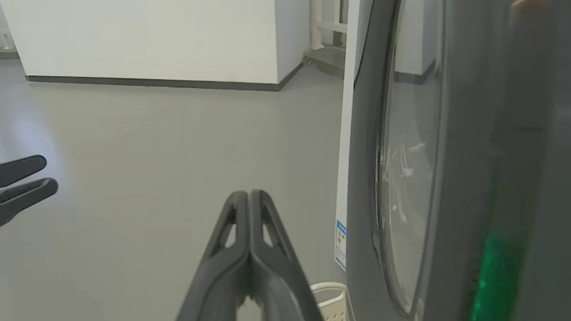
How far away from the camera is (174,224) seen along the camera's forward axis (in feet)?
2.821

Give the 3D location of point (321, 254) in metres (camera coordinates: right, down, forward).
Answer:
(0.074, 0.197, 0.781)

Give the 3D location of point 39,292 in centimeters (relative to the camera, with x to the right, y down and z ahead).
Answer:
(-49.9, 27.2, 67.5)

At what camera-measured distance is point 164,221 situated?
0.869m

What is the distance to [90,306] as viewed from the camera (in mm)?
656

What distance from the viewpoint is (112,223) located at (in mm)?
862

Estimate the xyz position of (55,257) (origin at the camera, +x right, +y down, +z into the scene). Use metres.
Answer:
(-0.519, 0.222, 0.753)

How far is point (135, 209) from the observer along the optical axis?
2.982ft

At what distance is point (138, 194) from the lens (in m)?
0.967

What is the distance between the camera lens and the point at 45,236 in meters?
0.810

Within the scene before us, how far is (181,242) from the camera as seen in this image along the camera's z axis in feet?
2.650

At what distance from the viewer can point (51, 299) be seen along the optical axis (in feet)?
2.173
